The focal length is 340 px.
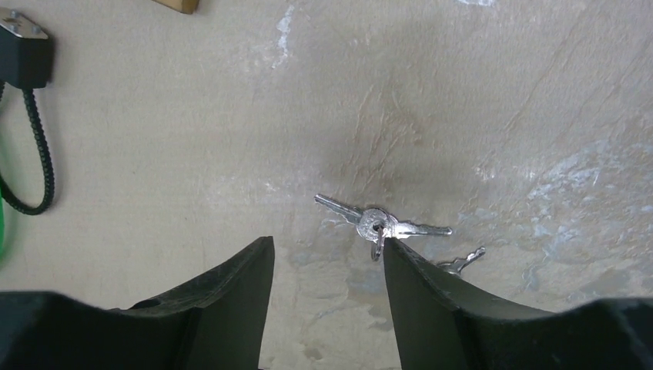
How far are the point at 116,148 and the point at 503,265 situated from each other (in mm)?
243

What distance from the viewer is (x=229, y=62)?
175 mm

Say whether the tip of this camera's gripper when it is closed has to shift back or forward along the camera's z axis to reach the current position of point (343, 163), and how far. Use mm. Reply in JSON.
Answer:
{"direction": "forward", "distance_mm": 33}

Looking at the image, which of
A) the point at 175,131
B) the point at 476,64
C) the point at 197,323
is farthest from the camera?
the point at 175,131

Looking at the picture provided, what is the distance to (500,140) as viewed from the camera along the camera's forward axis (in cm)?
15.9

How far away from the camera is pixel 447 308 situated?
0.072m

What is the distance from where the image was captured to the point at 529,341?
4.4cm

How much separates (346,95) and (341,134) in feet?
0.065

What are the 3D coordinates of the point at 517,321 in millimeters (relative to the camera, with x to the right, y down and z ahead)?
(23, 17, 42)

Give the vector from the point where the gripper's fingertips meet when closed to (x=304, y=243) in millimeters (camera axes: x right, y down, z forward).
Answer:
(-15, 7, 57)

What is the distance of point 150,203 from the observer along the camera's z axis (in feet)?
0.726

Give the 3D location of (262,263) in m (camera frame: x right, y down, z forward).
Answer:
(-0.025, 0.026, 0.118)

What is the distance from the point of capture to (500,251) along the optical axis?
179mm

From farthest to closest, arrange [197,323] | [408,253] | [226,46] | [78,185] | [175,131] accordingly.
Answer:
1. [78,185]
2. [175,131]
3. [226,46]
4. [408,253]
5. [197,323]

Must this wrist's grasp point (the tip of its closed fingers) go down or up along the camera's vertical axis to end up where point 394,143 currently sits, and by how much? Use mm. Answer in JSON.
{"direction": "up", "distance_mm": 49}

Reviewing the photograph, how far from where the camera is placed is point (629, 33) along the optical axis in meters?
0.133

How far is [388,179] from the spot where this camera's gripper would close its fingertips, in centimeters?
5.4

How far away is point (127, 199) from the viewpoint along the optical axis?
225mm

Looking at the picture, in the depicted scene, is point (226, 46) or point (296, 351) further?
point (296, 351)

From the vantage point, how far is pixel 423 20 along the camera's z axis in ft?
0.486

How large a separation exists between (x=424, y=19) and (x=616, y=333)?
14.7 cm

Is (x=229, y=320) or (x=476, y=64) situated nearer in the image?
(x=229, y=320)

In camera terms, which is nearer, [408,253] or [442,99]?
[408,253]

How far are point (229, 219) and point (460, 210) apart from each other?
13.7 centimetres

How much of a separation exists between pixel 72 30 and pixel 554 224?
11.12 inches

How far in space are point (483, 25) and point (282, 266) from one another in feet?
0.561

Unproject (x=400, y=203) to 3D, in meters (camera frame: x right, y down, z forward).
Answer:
(0.037, 0.007, 0.182)
